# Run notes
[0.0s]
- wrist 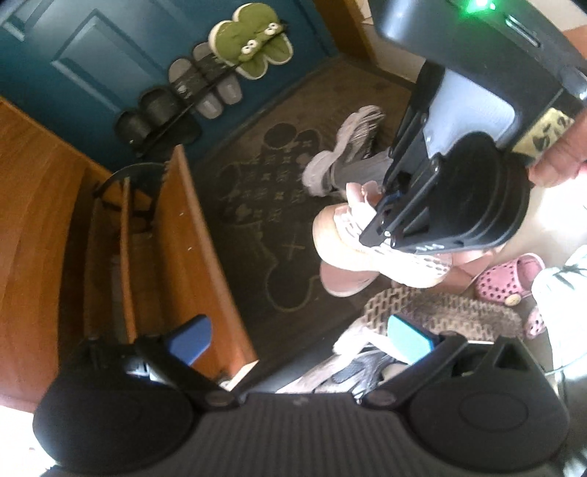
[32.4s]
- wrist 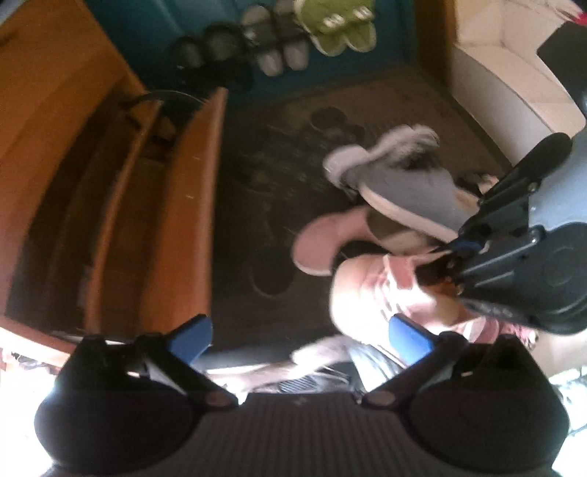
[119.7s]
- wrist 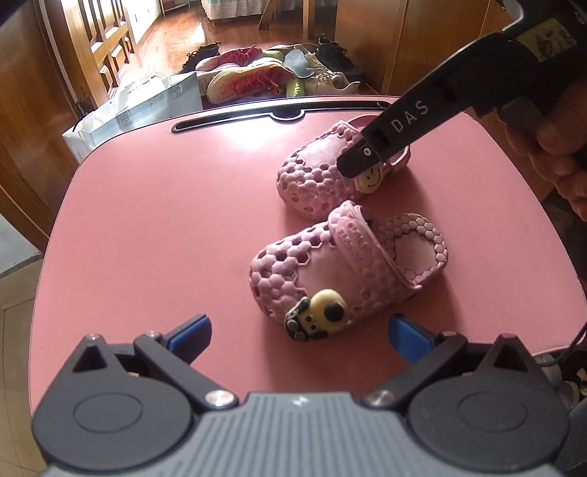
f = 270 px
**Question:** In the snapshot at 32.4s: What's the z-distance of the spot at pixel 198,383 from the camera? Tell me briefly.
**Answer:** Roughly 0.068 m.

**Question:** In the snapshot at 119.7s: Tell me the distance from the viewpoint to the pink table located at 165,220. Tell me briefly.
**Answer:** 0.223 m, roughly.

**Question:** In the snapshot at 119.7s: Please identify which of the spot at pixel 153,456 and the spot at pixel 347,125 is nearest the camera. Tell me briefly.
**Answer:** The spot at pixel 153,456 is nearer.

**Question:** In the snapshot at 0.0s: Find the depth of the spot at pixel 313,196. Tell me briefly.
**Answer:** 0.625 m, roughly.

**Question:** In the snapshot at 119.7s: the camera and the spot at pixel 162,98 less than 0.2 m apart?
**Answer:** no

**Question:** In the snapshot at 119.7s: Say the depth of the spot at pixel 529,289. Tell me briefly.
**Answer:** It's about 0.191 m away.

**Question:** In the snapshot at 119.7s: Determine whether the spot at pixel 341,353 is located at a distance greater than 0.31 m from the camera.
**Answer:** no

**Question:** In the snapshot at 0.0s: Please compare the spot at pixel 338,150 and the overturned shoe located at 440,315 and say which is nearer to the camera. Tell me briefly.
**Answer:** The overturned shoe located at 440,315 is closest.

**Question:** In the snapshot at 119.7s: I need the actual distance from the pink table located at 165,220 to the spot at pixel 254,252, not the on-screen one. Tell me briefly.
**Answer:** It comes to 0.092 m.

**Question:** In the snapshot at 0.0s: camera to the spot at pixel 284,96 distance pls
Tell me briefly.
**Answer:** 0.840 m or so.

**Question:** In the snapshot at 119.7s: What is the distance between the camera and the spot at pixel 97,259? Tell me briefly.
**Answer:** About 0.203 m.

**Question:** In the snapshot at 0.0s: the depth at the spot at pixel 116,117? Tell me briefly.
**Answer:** Around 0.650 m.

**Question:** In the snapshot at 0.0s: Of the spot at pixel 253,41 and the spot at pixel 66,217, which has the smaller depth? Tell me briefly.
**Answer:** The spot at pixel 66,217 sits closer.

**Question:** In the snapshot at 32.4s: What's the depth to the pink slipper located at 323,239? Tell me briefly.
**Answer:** Roughly 0.474 m.

